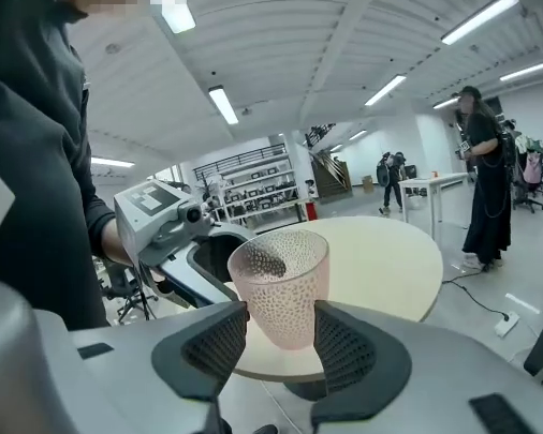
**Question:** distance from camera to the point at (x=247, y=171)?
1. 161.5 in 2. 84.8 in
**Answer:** 1

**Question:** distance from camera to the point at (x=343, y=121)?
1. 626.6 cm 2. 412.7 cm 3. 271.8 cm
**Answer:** 2

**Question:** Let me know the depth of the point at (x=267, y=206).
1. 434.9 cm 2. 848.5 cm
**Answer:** 1

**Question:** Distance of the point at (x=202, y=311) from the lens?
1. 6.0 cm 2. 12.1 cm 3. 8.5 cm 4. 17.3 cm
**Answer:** 3

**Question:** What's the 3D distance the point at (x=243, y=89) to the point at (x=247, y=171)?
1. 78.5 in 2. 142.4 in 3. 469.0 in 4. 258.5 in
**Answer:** 1

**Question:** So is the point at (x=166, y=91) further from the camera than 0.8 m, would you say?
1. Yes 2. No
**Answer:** 1

